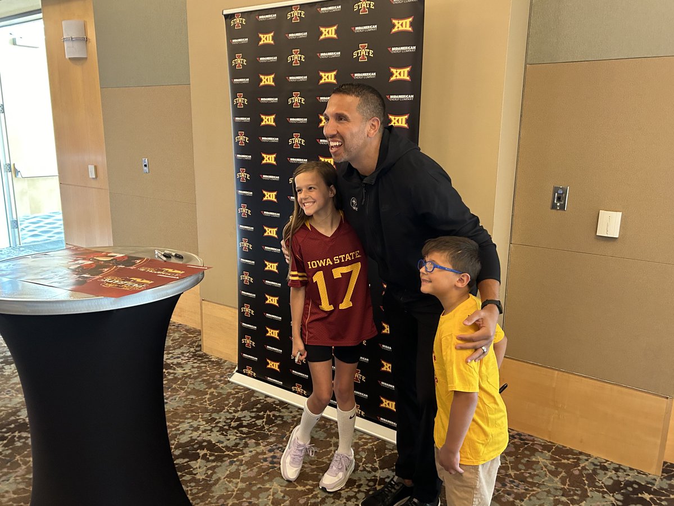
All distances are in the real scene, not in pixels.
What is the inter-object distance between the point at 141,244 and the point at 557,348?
337cm

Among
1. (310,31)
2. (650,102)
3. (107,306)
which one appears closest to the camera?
(107,306)

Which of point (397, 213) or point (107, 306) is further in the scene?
point (397, 213)

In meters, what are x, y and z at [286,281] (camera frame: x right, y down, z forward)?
(-0.30, 0.17, 2.96)

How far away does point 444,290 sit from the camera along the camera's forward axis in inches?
62.2

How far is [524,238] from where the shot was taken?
2.57 metres

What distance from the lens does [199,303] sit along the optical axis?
4.05 m

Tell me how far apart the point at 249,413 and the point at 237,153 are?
1546 mm

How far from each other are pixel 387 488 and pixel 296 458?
0.46 meters

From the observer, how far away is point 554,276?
8.27ft

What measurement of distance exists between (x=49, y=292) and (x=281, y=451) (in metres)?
1.52

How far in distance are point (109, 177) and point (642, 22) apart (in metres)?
4.03

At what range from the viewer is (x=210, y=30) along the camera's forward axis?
3.14 meters

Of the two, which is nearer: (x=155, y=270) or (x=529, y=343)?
(x=155, y=270)

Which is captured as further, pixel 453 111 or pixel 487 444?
pixel 453 111

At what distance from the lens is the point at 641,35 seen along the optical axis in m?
2.14

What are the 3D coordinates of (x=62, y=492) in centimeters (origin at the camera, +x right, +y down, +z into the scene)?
(-96, 84, 175)

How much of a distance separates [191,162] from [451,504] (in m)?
3.02

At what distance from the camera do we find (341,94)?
1806 mm

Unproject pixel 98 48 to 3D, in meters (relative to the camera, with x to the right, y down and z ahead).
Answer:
(-2.02, -1.73, 4.23)

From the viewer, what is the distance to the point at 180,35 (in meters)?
3.68

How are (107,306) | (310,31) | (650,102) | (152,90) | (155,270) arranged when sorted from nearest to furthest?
1. (107,306)
2. (155,270)
3. (650,102)
4. (310,31)
5. (152,90)

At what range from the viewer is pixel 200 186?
11.2 feet
